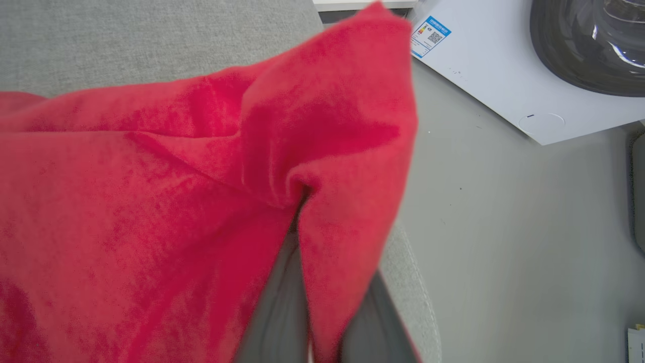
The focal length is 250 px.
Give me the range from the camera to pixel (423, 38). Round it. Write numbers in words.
Sixty-four centimetres.
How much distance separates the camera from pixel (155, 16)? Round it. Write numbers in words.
Fourteen centimetres.
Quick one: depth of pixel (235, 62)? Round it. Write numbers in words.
Fifteen centimetres.
